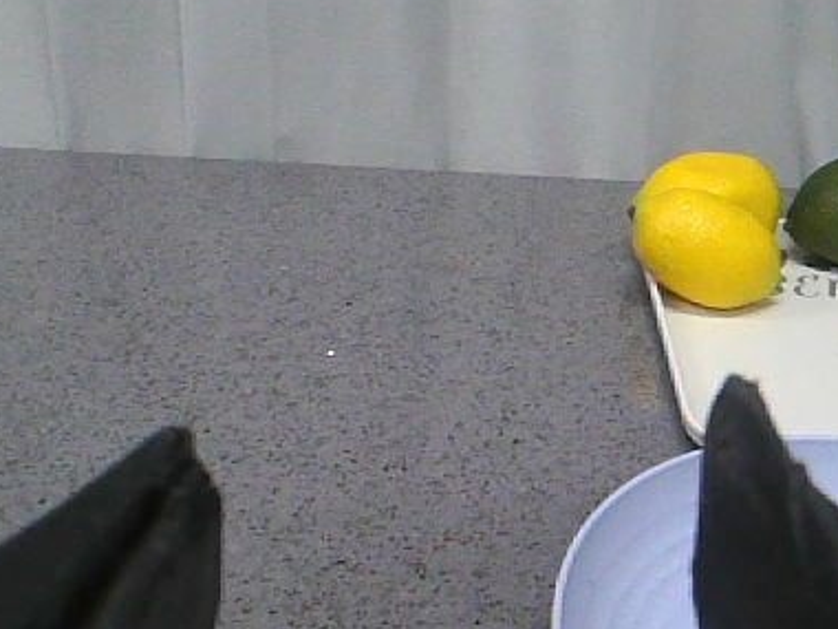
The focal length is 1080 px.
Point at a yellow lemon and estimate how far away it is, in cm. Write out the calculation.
Pixel: (702, 246)
Edge pixels: (634, 215), (777, 283)
Size in pixels = √((777 - 634)² + (283 - 215)²) = 158 px
Actual size ≈ 8.1 cm
Depth = focal length · actual size / size in pixels = 1080 · 8.1 / 158 = 55.4 cm
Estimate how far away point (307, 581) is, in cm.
36.8
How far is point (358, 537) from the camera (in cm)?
39.0
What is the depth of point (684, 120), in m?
0.751
